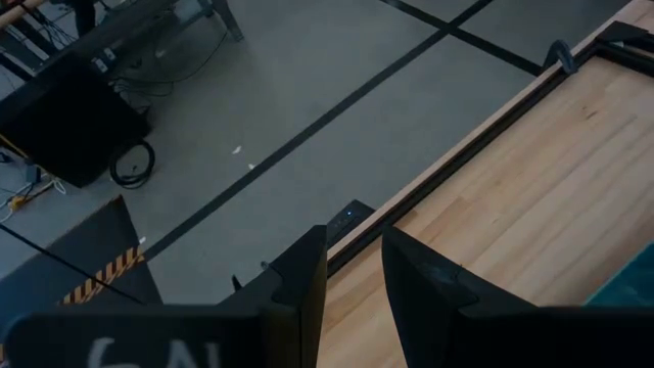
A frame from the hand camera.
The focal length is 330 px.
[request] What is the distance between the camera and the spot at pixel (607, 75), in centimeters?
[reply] I'd estimate 63.0 cm.
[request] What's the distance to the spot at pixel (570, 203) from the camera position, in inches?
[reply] I'd estimate 20.8 in.
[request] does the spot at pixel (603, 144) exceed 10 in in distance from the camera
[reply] yes
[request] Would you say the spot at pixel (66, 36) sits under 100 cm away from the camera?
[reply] no
